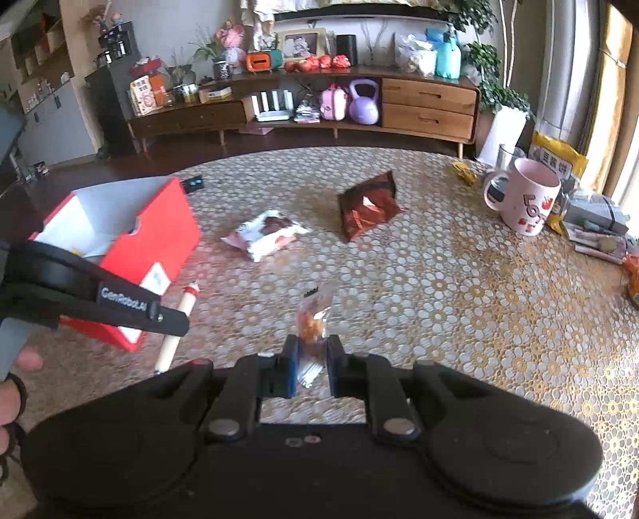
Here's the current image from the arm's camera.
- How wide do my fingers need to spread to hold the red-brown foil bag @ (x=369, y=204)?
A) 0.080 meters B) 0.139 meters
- A
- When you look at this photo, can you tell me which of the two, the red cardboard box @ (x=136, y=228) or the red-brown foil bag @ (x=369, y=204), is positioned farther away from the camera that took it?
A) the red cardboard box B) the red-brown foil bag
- B
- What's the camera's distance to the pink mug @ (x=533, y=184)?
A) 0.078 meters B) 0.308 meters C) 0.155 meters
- B
